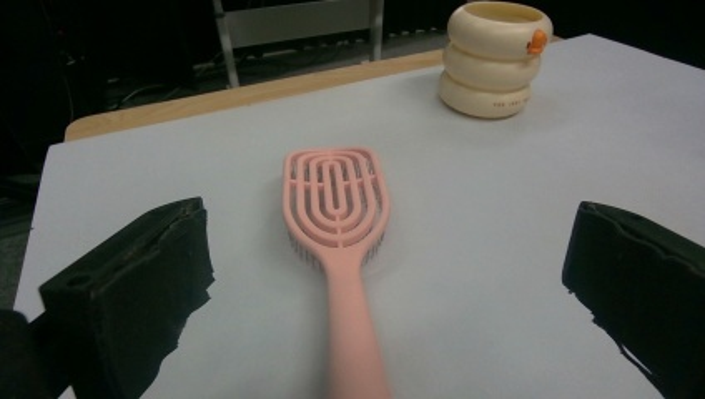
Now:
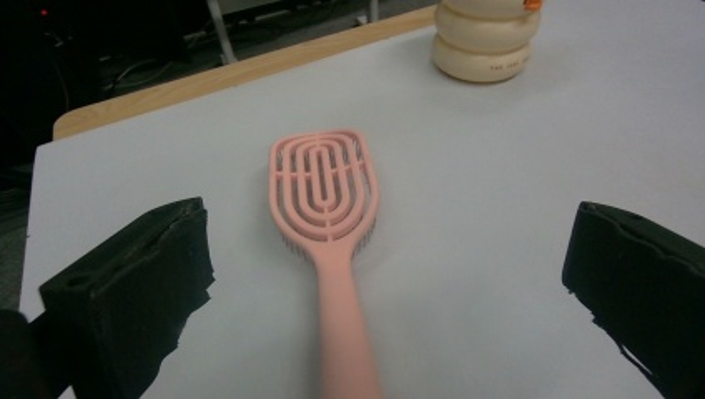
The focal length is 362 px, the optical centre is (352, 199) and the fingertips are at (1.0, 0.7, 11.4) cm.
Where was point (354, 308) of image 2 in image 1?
[363, 312]
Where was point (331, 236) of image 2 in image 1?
[342, 243]
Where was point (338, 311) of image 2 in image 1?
[347, 314]
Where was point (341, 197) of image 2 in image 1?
[353, 207]
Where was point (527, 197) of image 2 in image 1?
[529, 219]
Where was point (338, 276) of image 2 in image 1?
[348, 280]
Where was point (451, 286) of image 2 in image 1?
[457, 297]
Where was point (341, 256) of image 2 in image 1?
[351, 262]
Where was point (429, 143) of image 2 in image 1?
[435, 168]
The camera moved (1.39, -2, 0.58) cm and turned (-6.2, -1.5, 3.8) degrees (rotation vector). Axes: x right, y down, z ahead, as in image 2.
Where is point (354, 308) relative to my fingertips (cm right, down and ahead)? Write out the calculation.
In image 1: (363, 312)
Lens distortion: small
Without the rotation = (363, 312) rotated by (6.2, 1.5, -3.8) degrees = (378, 269)
Parallax in y = 269 - 308 = -39 px
Pixels from centre = 269 - 199 = 70 px
Depth = (focal length * move down - pixels from centre * move ahead) / parallax = (362 * (-2) - 70 * 0.58) / (-39) = (-724 - 40.6) / (-39) = -764.6 / (-39) = 19.6 cm
Right of the camera = (x - centre x) * depth / focal length = (354 - 352) * 19.6 / 362 = 0.1 cm
Down from the camera = (y - centre y) * depth / focal length = (308 - 199) * 19.6 / 362 = 5.9 cm
Offset = (right, down, depth) - fingertips = (0.1, 5.9, 19.6) - (1.0, 0.7, 11.4) = (-0.9, 5.2, 8.2) cm
Is that point where the fingertips would close? no
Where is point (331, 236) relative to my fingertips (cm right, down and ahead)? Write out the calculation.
In image 1: (342, 243)
Lens distortion: small
Without the rotation = (342, 243) rotated by (6.2, 1.5, -3.8) degrees = (353, 204)
Parallax in y = 204 - 236 = -32 px
Pixels from centre = 204 - 199 = 5 px
Depth = (focal length * move down - pixels from centre * move ahead) / parallax = (362 * (-2) - 5 * 0.58) / (-32) = (-724 - 2.9) / (-32) = -726.9 / (-32) = 22.7 cm
Right of the camera = (x - centre x) * depth / focal length = (331 - 352) * 22.7 / 362 = -1.3 cm
Down from the camera = (y - centre y) * depth / focal length = (236 - 199) * 22.7 / 362 = 2.3 cm
Offset = (right, down, depth) - fingertips = (-1.3, 2.3, 22.7) - (1.0, 0.7, 11.4) = (-2.3, 1.6, 11.3) cm
Is that point where the fingertips would close? no
